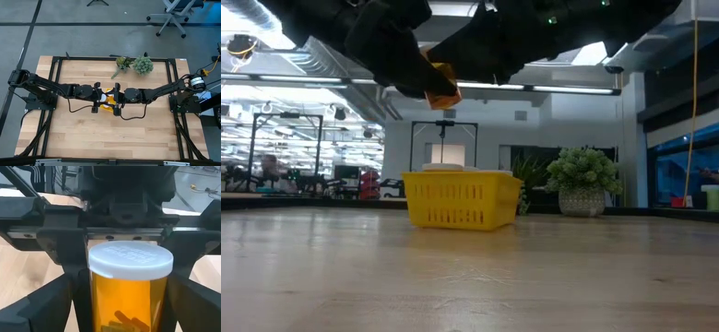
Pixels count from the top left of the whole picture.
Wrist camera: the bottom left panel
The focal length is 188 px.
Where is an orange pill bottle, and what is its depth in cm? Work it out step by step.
Pixel: (127, 307)
Edges: (93, 300), (163, 300)
Apparent span = 163 − 93 = 70 px
Real span ≈ 3.6 cm
Distance = focal length × real span / apparent span = 188 × 3.6 / 70 = 9.7 cm
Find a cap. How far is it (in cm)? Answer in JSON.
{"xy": [131, 260], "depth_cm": 8.9}
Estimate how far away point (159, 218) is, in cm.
13.2
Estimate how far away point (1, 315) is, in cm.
6.0
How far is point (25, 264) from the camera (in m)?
0.365
